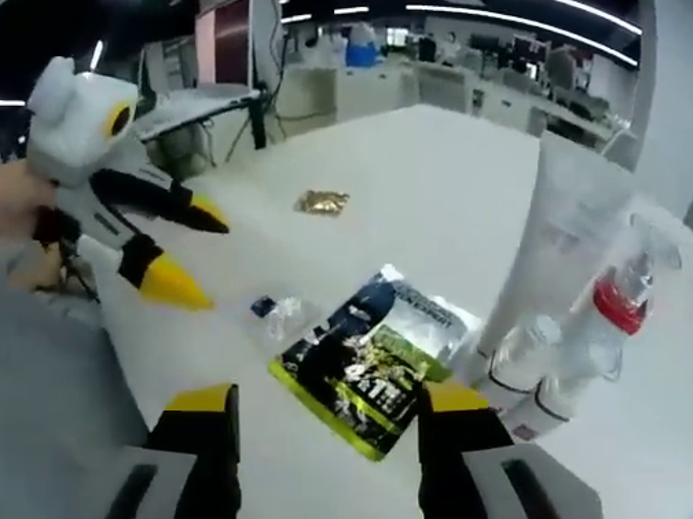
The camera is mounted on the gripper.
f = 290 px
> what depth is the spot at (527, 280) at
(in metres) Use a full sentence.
The spot at (527, 280) appears at a camera distance of 0.144 m.
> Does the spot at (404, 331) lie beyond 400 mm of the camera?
No
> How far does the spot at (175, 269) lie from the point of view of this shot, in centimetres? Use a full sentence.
Looking through the camera, the spot at (175, 269) is about 16.7 cm away.
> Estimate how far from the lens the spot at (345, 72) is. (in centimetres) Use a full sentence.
The depth of the spot at (345, 72) is 246.7 cm.
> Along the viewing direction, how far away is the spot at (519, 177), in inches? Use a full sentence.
Relative to the camera, the spot at (519, 177) sits at a depth of 20.2 in.
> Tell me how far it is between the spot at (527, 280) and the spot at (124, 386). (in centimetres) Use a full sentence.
The distance of the spot at (527, 280) from the spot at (124, 386) is about 33.0 cm.
